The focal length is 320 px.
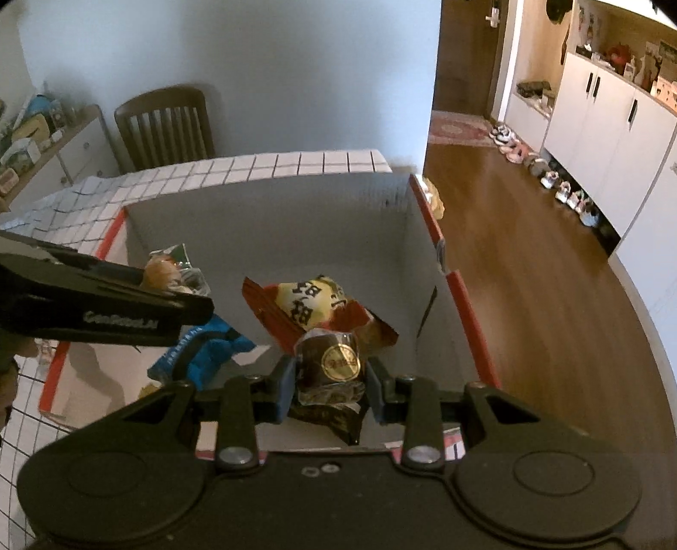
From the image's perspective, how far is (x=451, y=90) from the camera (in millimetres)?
2301

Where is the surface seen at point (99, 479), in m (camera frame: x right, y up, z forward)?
(-0.044, -0.037, 0.037)

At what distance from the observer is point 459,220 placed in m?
1.545

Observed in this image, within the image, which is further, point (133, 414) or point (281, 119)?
point (281, 119)

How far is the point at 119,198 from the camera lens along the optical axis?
1.482 feet

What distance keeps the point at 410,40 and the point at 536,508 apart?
45.52 inches

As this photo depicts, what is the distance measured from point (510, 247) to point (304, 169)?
131.3 cm

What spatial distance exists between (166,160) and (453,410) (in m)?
1.326

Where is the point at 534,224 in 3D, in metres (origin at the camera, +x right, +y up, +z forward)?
(1.104, 0.295, 1.539)

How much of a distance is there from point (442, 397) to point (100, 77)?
1.410 meters

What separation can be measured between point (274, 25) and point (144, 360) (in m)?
1.023

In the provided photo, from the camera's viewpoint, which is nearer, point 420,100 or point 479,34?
point 420,100

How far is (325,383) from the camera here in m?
0.131

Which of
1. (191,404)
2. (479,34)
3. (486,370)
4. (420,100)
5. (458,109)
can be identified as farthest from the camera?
(458,109)

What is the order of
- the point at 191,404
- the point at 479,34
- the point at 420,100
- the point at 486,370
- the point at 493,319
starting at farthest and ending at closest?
the point at 479,34, the point at 493,319, the point at 420,100, the point at 486,370, the point at 191,404

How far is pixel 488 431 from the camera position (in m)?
0.061

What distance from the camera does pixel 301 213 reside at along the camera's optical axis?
0.288 metres

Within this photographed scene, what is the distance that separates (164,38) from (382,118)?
84.7 centimetres

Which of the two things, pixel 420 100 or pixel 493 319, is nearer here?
pixel 420 100

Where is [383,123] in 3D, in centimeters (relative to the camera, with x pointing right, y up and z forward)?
(16.7, 55.8, 107.7)

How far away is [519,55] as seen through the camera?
6.018 ft

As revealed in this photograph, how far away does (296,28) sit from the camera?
793 millimetres

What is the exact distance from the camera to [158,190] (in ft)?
1.491
